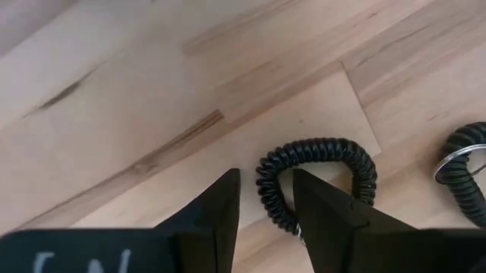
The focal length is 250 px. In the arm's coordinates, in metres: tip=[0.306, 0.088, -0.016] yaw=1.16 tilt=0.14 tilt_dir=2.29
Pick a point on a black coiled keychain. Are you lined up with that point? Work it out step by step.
Black coiled keychain: pixel (316, 150)
Spot straight below the gripper: (267, 181)
Error right in the picture ~ 0.017 m
Error up in the picture ~ 0.017 m
Picture right, in the arm's axes = (cos(yaw), sin(yaw)) = (cos(1.16), sin(1.16)) = (0.399, 0.917)
Picture up, in the arm's axes = (-sin(yaw), cos(yaw)) = (-0.917, 0.399)
Move = error right * picture right + error up * picture up = 0.017 * (0.399, 0.917) + 0.017 * (-0.917, 0.399) = (-0.009, 0.022) m
Target = tip + move = (0.306, 0.088) + (-0.009, 0.022) = (0.297, 0.110) m
Distance to move = sqrt((-0.009)**2 + 0.022**2) = 0.024 m
Lined up (within 0.02 m)? 0.024 >= 0.02, so no
